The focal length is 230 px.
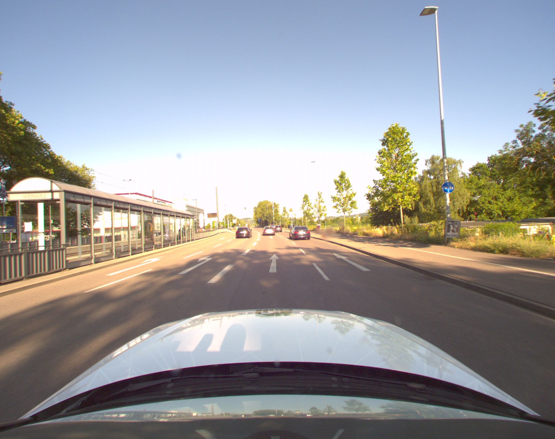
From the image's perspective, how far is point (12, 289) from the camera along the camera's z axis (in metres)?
5.61

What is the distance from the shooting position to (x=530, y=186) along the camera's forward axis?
3015 centimetres

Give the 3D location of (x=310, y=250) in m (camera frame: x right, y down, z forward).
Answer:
(1.90, 1.81, 13.54)

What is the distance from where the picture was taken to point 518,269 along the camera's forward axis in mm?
6208

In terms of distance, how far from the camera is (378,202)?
18803mm

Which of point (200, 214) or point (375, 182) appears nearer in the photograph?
point (375, 182)

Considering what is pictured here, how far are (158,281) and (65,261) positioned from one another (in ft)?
13.9

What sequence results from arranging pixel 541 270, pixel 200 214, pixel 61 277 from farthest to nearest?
1. pixel 200 214
2. pixel 61 277
3. pixel 541 270

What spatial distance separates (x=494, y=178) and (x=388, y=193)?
5495 centimetres

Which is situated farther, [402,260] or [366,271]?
[402,260]

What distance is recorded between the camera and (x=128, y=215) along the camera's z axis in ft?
39.6

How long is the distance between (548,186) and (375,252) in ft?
103

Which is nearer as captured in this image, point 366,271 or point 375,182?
point 366,271

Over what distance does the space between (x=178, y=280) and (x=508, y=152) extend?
131 feet

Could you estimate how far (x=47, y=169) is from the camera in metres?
26.0

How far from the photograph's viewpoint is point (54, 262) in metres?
7.42

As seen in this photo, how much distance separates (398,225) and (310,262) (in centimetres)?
1117

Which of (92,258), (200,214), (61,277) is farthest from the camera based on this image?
(200,214)

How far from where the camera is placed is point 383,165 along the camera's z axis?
59.3ft

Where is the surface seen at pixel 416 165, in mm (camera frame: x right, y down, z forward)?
(10245, -3921, 17444)

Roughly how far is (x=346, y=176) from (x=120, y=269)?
28.1 meters

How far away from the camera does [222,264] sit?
368 inches

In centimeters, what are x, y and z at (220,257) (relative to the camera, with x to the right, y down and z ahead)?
(-286, 188, 1136)
